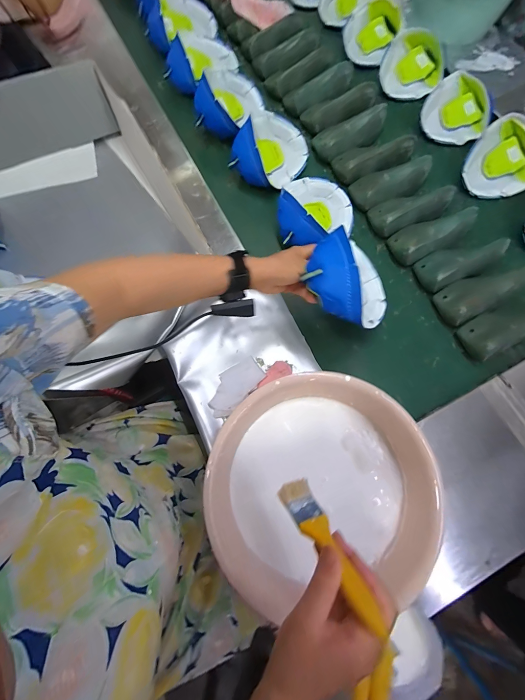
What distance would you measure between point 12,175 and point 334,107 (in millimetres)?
798

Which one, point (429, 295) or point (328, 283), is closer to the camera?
point (328, 283)

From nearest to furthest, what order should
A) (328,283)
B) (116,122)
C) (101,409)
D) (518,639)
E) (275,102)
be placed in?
1. (328,283)
2. (101,409)
3. (116,122)
4. (275,102)
5. (518,639)

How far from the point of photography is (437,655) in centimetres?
38.6

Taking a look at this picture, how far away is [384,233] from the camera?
0.686 meters

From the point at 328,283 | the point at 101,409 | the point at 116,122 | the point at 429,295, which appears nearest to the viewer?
the point at 328,283

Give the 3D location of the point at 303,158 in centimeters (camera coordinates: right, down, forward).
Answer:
(10.5, -48.8, 76.1)

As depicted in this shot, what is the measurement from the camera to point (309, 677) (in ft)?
0.769

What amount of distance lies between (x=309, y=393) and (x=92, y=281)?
34.2 cm

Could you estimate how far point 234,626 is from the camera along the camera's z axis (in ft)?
1.551

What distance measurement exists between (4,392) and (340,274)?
0.394 metres

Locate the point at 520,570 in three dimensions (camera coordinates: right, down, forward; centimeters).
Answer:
(62.1, 53.1, 72.0)

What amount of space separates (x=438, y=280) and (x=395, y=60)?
0.679 m

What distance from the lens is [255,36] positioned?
34.09 inches

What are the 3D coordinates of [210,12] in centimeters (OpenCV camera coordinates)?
(-15.8, -102.8, 90.8)

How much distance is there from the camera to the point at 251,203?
29.61 inches

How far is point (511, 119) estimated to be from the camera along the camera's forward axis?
2.303 ft

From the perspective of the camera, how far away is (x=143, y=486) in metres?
0.390

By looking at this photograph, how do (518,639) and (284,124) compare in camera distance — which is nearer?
(284,124)

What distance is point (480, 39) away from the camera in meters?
0.918

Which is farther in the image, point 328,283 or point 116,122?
point 116,122

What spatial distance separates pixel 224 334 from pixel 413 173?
1.933 ft

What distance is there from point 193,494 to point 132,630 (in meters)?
0.276
